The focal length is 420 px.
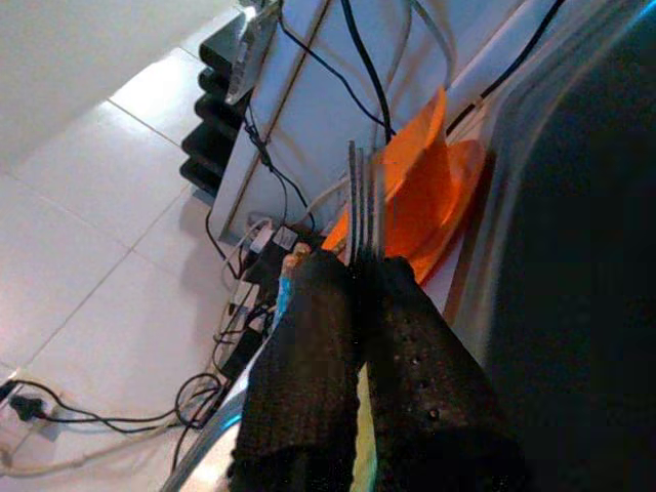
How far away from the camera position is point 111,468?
684 mm

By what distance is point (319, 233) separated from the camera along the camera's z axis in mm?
718

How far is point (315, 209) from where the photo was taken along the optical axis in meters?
0.682

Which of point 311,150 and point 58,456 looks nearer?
point 311,150

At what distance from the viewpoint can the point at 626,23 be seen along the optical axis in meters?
0.267

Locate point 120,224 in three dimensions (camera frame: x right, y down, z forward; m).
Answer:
(-0.423, -0.033, 0.835)

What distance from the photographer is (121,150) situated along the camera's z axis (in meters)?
0.895

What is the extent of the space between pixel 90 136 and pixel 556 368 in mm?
967

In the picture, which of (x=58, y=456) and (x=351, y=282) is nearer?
(x=351, y=282)

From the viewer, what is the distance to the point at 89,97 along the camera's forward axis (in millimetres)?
917

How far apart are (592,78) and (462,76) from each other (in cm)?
16.0

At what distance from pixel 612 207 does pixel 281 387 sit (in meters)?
0.298

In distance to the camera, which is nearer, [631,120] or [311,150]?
[631,120]

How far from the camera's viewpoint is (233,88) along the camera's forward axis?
49.0 cm

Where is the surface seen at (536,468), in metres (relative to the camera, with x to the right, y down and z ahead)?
(0.087, 0.095, 0.170)

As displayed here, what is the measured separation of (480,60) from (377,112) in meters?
0.120

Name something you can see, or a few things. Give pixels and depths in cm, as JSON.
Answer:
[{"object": "orange bowl", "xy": [416, 200], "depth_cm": 30.4}]

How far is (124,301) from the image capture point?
78.4 centimetres
